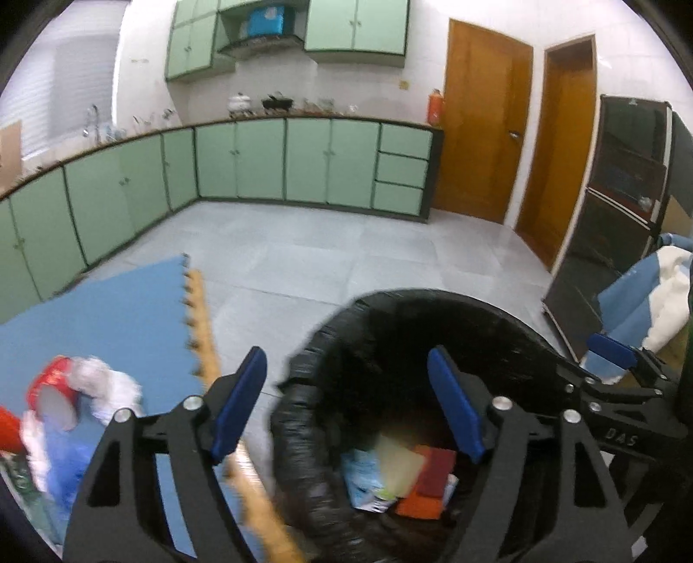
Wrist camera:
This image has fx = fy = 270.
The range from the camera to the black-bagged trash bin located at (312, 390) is 182 mm.
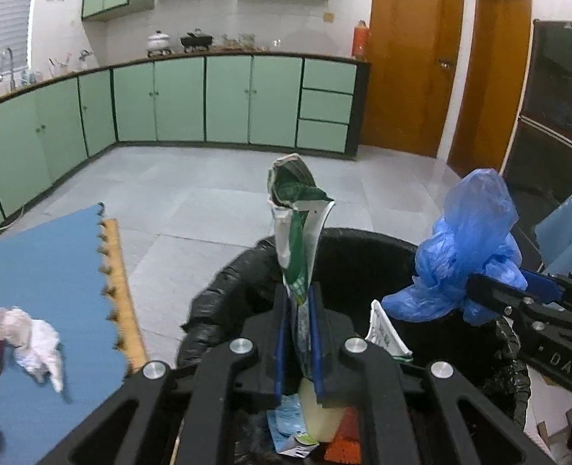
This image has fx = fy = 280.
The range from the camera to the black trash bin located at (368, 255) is 335 mm.
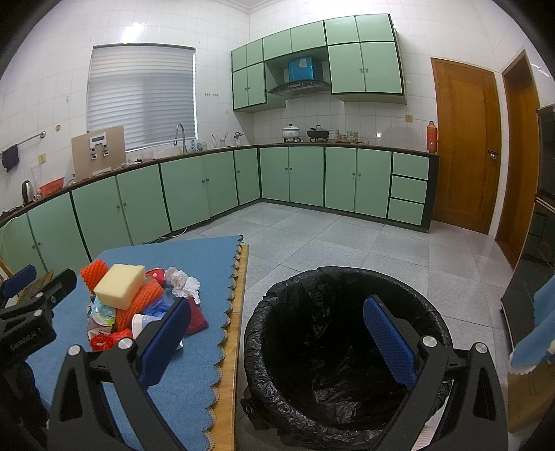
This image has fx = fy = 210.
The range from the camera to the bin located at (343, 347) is 444 mm.
